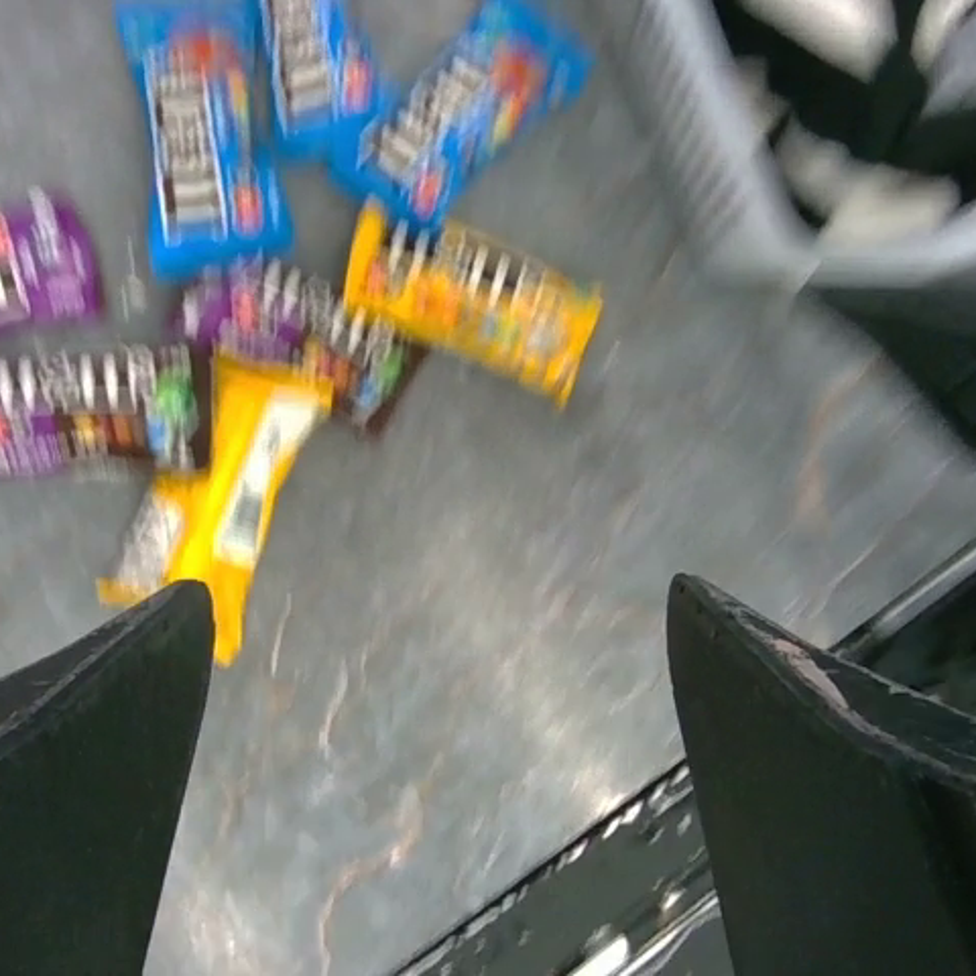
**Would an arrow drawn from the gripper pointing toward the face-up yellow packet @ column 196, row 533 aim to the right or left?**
left

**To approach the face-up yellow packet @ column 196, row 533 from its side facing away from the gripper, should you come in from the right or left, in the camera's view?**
left

